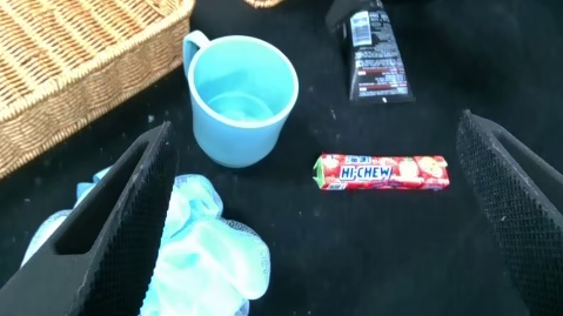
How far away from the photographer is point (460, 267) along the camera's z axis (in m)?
0.340

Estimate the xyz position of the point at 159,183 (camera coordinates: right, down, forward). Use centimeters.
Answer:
(-3.3, 0.7, 10.4)

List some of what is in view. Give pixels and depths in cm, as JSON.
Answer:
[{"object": "mug", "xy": [241, 99], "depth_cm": 34.3}, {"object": "pouf", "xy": [200, 275], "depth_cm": 21.5}]

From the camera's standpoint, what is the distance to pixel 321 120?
38.0 cm

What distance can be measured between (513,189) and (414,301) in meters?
0.262

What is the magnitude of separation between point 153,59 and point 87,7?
104 millimetres

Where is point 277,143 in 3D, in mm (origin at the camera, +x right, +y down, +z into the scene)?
(-3, -14, 360)

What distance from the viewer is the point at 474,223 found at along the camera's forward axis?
14.23 inches

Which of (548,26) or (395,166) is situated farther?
(548,26)

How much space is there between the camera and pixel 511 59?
470 millimetres

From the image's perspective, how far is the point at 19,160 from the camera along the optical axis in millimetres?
300

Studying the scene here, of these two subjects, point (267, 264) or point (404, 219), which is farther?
point (404, 219)

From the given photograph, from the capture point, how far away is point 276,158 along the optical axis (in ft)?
1.159

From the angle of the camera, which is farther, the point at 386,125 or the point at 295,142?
the point at 386,125

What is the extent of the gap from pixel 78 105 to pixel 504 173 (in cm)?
30.9

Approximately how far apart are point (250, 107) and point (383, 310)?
0.679ft

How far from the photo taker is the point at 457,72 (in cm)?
44.3

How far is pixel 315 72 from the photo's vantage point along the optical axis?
0.405 metres
